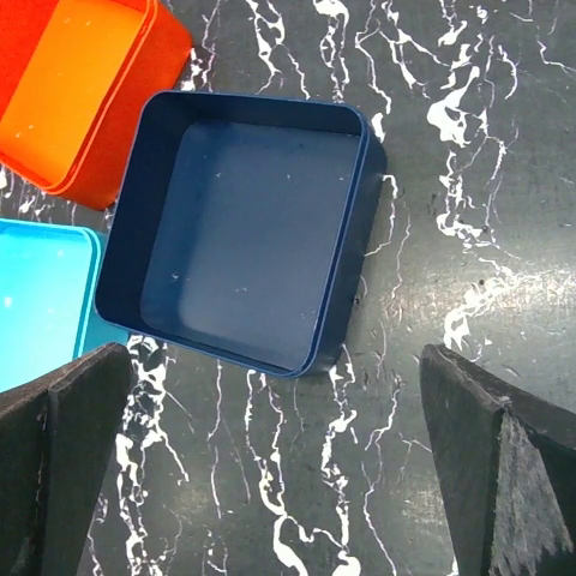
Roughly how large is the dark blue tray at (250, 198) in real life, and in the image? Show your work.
Physical span ≈ 19.6 cm
Edges: (210, 353), (273, 98)
Span in pixels = √((273 - 210)² + (353 - 98)²) = 263 px
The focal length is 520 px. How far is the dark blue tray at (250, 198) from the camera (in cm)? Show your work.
Distance from the camera = focal length · physical span / span in pixels = 520 · 19.6 / 263 = 38.8 cm
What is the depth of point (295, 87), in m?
0.42
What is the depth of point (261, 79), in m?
0.43
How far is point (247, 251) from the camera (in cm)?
41.5
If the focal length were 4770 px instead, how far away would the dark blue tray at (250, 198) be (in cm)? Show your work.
Distance from the camera = focal length · physical span / span in pixels = 4770 · 19.6 / 263 = 355.5 cm
